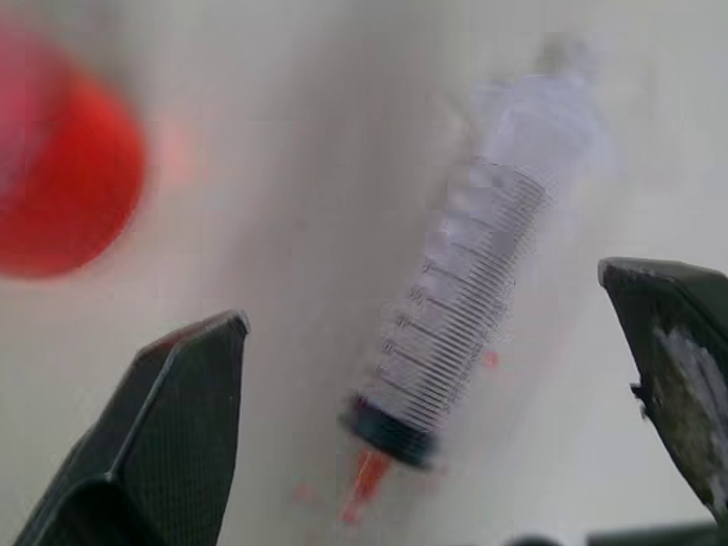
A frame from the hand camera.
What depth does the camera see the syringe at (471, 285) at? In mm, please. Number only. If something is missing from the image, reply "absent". 174
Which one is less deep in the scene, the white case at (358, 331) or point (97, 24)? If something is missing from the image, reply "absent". absent
